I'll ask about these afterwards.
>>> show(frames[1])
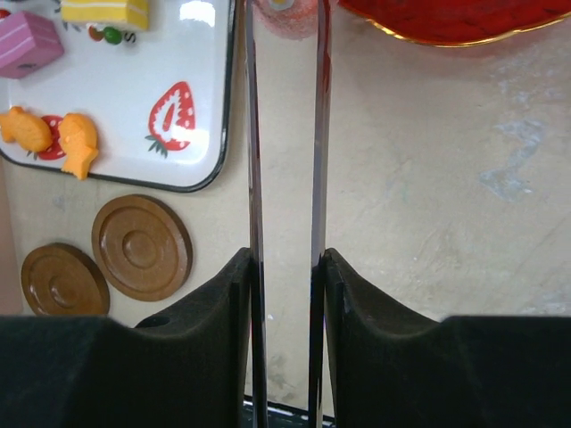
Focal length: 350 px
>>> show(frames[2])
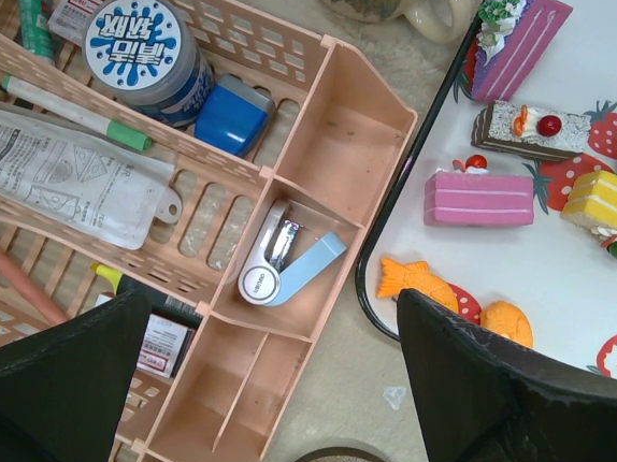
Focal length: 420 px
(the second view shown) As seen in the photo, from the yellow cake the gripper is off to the left.
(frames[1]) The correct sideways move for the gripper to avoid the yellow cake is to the right.
